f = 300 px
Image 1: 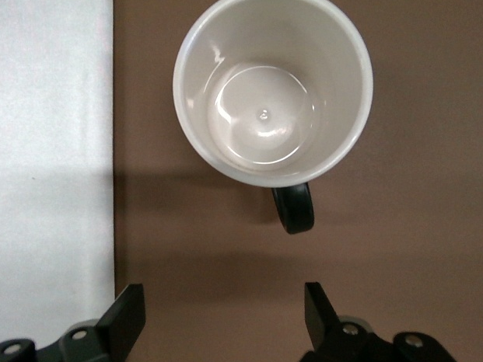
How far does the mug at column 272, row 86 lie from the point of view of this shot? 223mm
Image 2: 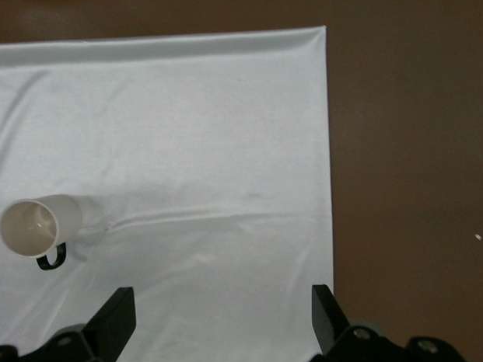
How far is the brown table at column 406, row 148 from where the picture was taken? 562mm
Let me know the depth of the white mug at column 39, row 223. 549mm
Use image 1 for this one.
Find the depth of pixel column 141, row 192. 234mm
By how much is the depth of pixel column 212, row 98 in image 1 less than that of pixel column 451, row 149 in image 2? 344mm
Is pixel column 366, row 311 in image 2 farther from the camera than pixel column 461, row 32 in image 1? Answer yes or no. yes
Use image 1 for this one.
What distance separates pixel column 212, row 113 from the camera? 219mm
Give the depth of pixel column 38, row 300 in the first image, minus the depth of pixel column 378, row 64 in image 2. -309mm
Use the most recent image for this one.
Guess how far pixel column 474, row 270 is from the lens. 586mm
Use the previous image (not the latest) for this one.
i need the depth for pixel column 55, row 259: 236mm
